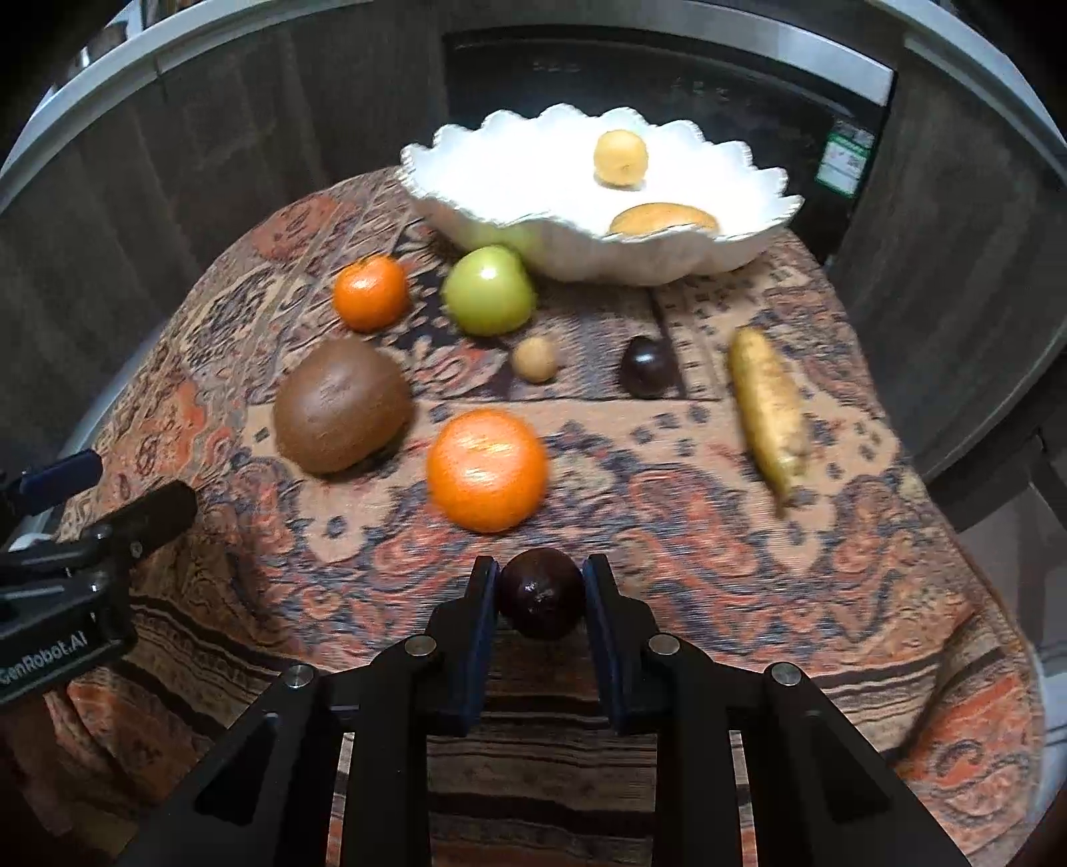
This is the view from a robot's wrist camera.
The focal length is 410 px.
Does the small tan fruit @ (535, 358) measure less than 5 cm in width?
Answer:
Yes
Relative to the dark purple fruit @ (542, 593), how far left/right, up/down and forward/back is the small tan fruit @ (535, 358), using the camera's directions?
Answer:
Left 0.3 cm, then up 8.2 cm, then forward 8.3 cm
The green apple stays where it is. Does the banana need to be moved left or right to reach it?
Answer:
Left
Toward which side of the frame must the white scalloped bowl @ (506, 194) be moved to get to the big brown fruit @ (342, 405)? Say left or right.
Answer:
Left
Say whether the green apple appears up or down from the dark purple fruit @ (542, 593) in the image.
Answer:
Up
